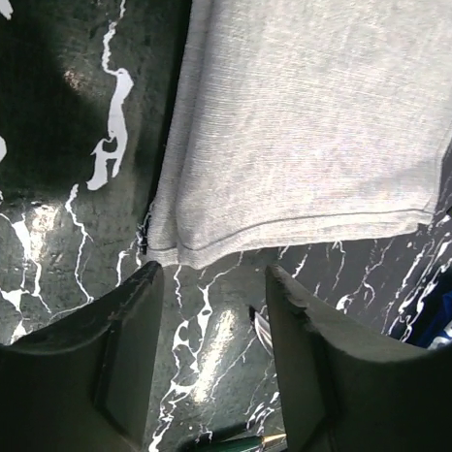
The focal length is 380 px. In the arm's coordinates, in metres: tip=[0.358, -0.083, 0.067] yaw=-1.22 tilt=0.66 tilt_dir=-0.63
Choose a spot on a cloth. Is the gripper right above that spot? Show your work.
Cloth: at (324, 98)
Going straight down, the gripper lands at: (160, 217)
Error right in the picture ≈ 0.102 m
Error up in the picture ≈ 0.048 m
Picture right, in the arm's axes = (cos(yaw), sin(yaw)) = (cos(-1.22), sin(-1.22)) = (0.344, -0.939)
Picture up, in the arm's axes = (-sin(yaw), cos(yaw)) = (0.939, 0.344)
Move = error right × picture right + error up × picture up = 0.102 × (0.344, -0.939) + 0.048 × (0.939, 0.344) = (0.080, -0.079) m
Target = tip + move = (0.358, -0.083) + (0.080, -0.079) = (0.438, -0.162) m
Distance to move = √(0.080² + (-0.079)²) = 0.112 m
Lined up (within 0.02 m)? 0.112 ≥ 0.02, so no
